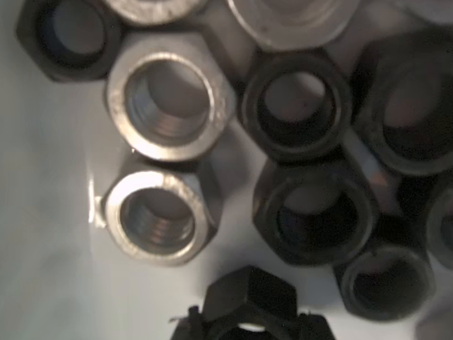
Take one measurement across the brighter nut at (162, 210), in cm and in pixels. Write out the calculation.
True span ≈ 2.2 cm
Edge pixels: (159, 264), (166, 165)
Apparent span = √((166 − 159)² + (264 − 165)²) = 99 px
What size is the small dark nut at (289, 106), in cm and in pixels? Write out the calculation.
True span ≈ 2.2 cm
Edge pixels: (239, 110), (352, 102)
Apparent span = √((352 − 239)² + (110 − 102)²) = 113 px
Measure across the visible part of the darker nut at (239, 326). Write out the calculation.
True span ≈ 2.1 cm
Edge pixels: (206, 326), (296, 326)
Apparent span = 296 − 206 = 90 px
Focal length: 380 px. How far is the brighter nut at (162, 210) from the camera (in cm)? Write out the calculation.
Distance from the camera = focal length × true span / apparent span = 380 × 2.2 / 99 = 8.4 cm
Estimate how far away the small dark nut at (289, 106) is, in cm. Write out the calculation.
Distance from the camera = focal length × true span / apparent span = 380 × 2.2 / 113 = 7.4 cm
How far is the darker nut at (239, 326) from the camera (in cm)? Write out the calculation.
Distance from the camera = focal length × true span / apparent span = 380 × 2.1 / 90 = 8.9 cm
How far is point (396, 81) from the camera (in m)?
0.071
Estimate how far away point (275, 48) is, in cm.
7.0
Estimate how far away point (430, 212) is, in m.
0.080
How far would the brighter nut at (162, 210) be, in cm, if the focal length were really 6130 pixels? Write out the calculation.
Distance from the camera = focal length × true span / apparent span = 6130 × 2.2 / 99 = 136.2 cm
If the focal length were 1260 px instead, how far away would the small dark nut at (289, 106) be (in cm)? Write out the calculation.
Distance from the camera = focal length × true span / apparent span = 1260 × 2.2 / 113 = 24.5 cm
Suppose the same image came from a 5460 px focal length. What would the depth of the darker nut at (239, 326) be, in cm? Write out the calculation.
Distance from the camera = focal length × true span / apparent span = 5460 × 2.1 / 90 = 127.4 cm
